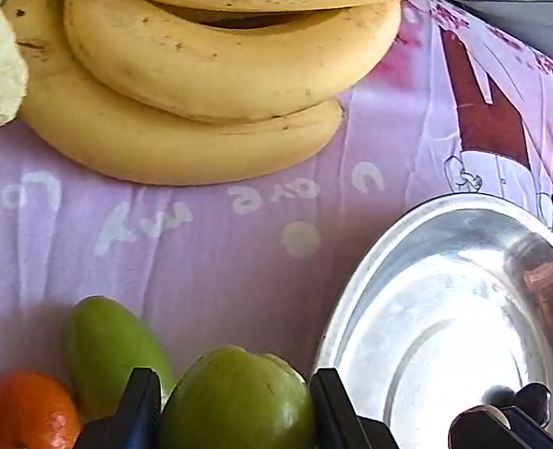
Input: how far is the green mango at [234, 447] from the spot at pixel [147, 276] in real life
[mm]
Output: It's about 109 mm.
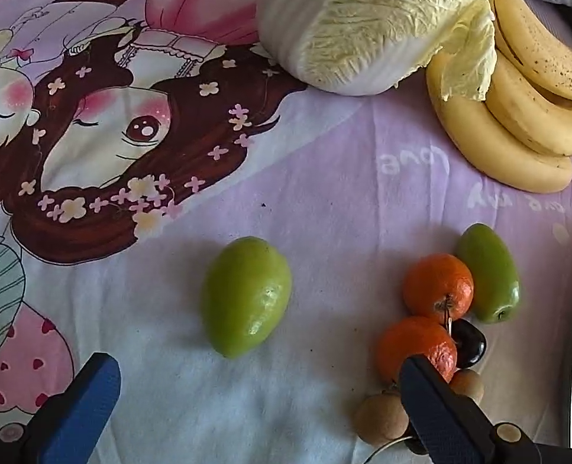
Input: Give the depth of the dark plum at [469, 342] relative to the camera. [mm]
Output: It's about 166 mm away.
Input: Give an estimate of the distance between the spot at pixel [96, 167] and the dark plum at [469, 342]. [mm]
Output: ~230 mm
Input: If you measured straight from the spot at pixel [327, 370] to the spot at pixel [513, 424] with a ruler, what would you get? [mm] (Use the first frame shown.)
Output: 97 mm
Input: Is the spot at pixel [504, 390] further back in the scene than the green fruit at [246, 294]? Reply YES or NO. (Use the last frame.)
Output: YES
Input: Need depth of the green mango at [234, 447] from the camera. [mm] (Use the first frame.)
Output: The depth is 92 mm.
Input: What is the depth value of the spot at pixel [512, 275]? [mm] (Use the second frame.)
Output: 173 mm from the camera.
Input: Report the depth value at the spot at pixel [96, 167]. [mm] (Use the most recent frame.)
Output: It's about 191 mm away.
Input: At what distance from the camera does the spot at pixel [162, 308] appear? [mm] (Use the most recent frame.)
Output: The camera is 168 mm from the spot at pixel [162, 308].
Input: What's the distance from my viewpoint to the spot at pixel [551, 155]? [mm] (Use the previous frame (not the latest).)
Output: Maybe 347 mm.
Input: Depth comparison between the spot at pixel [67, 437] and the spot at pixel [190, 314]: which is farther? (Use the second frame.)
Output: The spot at pixel [190, 314] is more distant.
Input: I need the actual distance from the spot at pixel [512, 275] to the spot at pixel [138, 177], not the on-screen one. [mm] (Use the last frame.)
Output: Estimated: 218 mm.
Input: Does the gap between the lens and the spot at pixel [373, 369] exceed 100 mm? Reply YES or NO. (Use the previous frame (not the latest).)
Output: YES
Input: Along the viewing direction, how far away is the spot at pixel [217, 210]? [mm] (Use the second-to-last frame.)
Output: Estimated at 211 mm.
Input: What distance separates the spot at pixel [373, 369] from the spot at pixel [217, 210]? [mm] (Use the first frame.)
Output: Roughly 107 mm.
